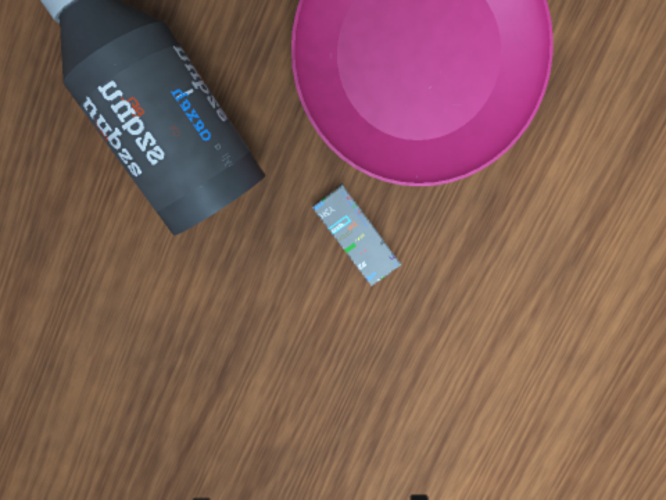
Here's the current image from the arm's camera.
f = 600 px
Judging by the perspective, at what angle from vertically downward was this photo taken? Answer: 14 deg
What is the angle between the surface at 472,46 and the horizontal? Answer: 0 deg
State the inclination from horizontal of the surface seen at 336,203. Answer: 1 deg
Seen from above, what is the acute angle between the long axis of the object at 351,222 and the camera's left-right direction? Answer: 54 deg
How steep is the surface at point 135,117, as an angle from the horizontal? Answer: 8 deg
